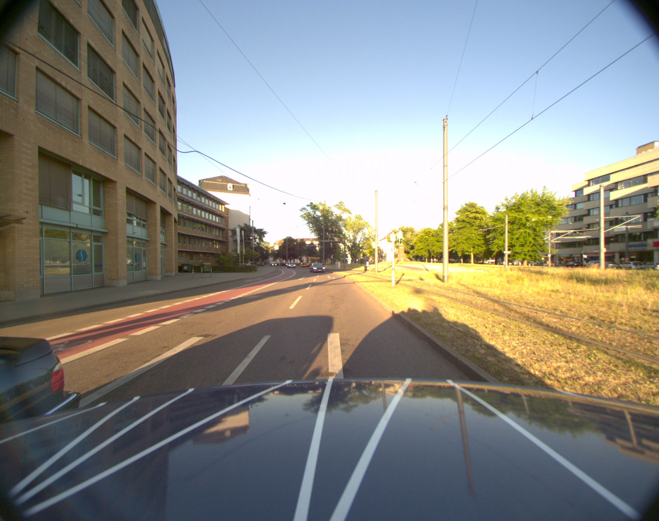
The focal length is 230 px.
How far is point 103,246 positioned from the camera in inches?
578

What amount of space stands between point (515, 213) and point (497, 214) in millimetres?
3497

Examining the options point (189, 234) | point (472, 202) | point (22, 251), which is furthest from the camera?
point (472, 202)

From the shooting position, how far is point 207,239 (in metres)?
49.6

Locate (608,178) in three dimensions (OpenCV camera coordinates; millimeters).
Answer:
(64030, -19476, 53363)

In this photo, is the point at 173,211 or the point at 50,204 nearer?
the point at 50,204

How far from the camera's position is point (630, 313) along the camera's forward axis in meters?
6.98

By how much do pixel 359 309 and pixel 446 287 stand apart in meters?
8.18

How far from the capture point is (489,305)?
28.1 ft

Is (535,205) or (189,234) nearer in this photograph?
(189,234)

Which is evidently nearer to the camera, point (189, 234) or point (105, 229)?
point (105, 229)

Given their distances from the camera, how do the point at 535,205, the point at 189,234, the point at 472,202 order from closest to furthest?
the point at 189,234 → the point at 535,205 → the point at 472,202

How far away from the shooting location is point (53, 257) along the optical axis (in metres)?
11.6

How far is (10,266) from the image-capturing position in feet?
30.9

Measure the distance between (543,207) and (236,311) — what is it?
194 ft

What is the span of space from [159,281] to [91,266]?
19.0 ft

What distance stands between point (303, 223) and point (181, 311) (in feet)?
204

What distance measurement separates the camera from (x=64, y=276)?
39.8ft

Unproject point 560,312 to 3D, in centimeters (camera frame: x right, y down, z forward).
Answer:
(730, 156, 734)

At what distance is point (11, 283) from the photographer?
9.44 meters

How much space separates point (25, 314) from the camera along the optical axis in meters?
8.02

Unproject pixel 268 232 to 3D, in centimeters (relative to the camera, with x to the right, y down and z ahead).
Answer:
(-1696, -834, 6342)

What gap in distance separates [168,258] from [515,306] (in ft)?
97.3
